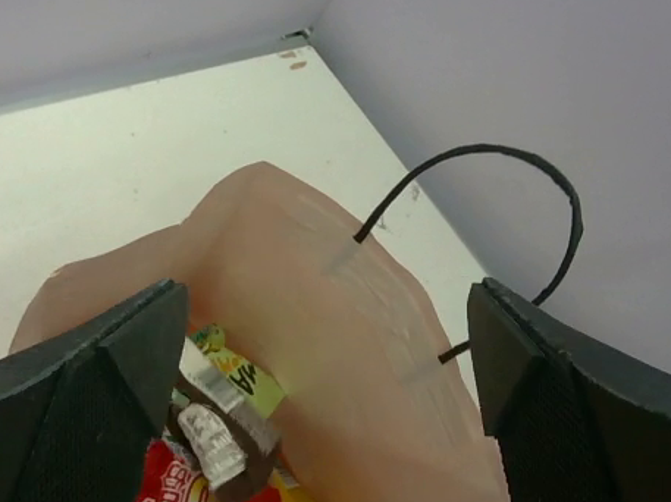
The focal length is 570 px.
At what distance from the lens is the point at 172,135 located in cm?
59.3

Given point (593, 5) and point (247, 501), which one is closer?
point (247, 501)

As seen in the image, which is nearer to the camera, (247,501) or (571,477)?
(571,477)

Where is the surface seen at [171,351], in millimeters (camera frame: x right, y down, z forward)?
(-40, 24, 140)

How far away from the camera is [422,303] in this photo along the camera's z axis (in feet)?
0.95

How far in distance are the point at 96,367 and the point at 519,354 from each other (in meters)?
0.07

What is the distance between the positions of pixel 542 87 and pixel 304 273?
1.450ft

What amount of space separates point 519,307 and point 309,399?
271mm

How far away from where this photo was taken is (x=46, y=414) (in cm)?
8.8

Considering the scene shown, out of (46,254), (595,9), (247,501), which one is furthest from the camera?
(595,9)

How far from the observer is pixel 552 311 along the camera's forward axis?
72.8 cm

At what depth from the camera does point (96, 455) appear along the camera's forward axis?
0.10 m

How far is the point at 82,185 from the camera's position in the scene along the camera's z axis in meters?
0.52

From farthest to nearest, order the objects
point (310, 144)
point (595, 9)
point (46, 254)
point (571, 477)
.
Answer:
point (310, 144), point (595, 9), point (46, 254), point (571, 477)

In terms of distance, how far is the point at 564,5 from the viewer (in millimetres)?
569

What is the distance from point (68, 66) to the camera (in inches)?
21.61

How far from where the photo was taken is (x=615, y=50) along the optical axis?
0.55 meters

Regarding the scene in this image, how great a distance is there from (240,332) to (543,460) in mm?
306

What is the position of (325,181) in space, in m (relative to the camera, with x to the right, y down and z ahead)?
(-0.012, -0.081, 0.660)

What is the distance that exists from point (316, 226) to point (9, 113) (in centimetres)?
38.8

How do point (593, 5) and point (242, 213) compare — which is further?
point (593, 5)

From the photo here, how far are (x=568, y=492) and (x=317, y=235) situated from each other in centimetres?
21.7

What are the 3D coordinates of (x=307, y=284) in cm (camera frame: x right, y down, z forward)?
(-1.5, 1.8, 31.3)
